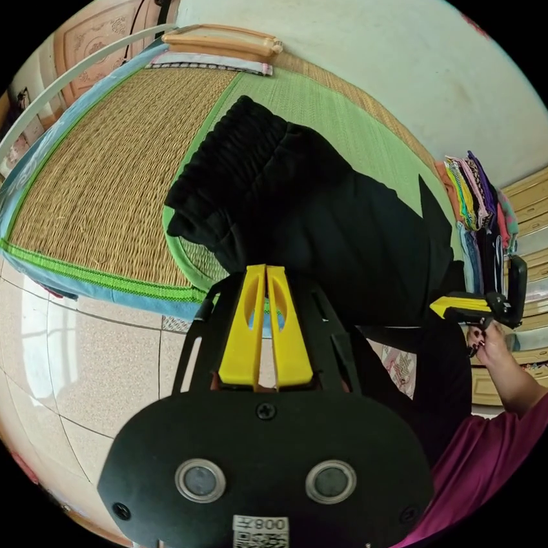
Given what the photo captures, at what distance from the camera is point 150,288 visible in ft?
0.71

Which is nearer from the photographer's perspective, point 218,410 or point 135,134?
point 218,410

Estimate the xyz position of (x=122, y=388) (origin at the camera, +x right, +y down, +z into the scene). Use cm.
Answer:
(-84.2, 64.8, 66.1)

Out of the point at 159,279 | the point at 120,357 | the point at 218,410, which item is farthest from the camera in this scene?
the point at 120,357

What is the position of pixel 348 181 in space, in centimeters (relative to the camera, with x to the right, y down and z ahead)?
(18.5, -22.4, 38.9)

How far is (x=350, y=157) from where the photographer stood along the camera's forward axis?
46.3 cm

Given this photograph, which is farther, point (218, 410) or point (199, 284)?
point (199, 284)

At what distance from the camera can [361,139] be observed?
1.718ft

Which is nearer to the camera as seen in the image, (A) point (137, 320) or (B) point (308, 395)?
(B) point (308, 395)

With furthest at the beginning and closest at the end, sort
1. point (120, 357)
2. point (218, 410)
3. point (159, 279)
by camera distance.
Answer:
point (120, 357), point (159, 279), point (218, 410)

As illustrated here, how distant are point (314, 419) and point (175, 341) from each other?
39.73 inches

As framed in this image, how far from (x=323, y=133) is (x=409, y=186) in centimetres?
47.9

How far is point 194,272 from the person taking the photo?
24.0 cm

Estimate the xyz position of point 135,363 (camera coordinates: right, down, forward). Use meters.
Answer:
(-0.743, 0.487, 0.725)

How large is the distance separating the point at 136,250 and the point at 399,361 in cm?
213.5

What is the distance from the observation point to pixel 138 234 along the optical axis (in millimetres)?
222

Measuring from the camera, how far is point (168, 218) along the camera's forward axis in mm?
239

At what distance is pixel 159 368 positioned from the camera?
775mm

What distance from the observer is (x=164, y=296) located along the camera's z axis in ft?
0.73

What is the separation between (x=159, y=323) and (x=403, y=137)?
1.85m

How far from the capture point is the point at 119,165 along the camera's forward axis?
8.47 inches

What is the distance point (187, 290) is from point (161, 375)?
897 mm

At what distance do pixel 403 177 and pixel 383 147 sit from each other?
0.16m
